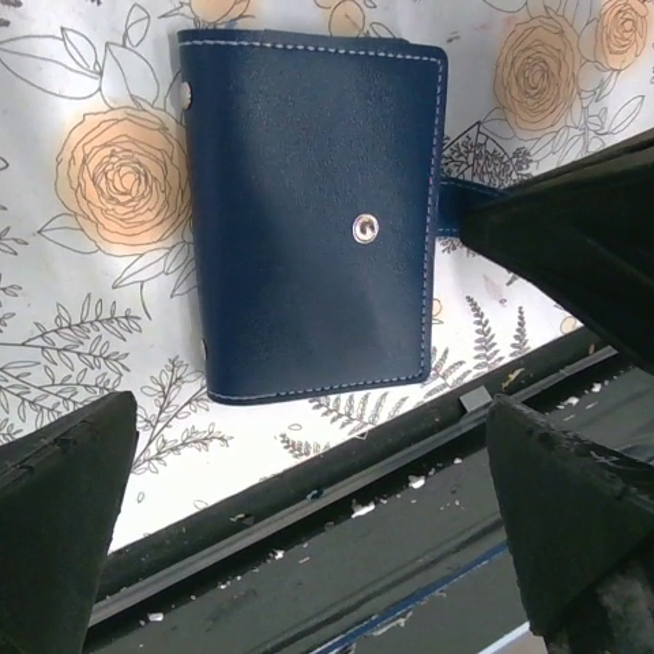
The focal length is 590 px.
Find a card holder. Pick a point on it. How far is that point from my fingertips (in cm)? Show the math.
Where the fingertips would meet: at (306, 407), depth ~ 14.9 cm
Card holder: at (314, 115), depth ~ 16.1 cm
Ahead = object depth - fingertip depth = 16.1 - 14.9 = 1.2 cm
Right of the fingertips ~ 0.2 cm
Down from the fingertips ~ -7.9 cm
Straight-line distance = sqrt(ahead**2 + right**2 + down**2) = sqrt(1.2**2 + 0.2**2 + (-7.9)**2) = 8.0 cm
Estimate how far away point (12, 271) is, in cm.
15.9
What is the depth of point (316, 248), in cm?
17.2
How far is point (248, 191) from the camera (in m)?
0.161
